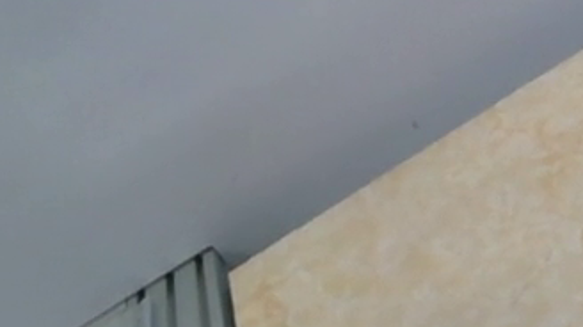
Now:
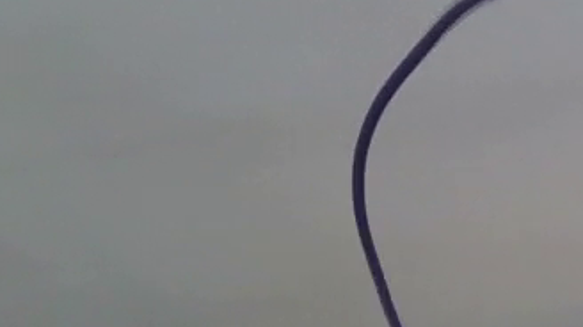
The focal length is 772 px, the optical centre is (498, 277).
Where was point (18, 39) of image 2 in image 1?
out of view
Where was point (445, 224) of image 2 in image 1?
out of view
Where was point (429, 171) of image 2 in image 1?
out of view
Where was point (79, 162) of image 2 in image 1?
out of view
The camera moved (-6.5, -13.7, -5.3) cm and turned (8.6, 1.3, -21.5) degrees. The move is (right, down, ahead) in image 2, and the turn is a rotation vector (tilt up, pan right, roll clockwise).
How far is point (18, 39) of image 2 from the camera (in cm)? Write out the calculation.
Match in image 1: out of view, so can't triangulate
Estimated depth: about 52.7 cm
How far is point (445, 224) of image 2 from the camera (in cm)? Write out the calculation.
Match in image 1: out of view, so can't triangulate
Estimated depth: about 66.3 cm
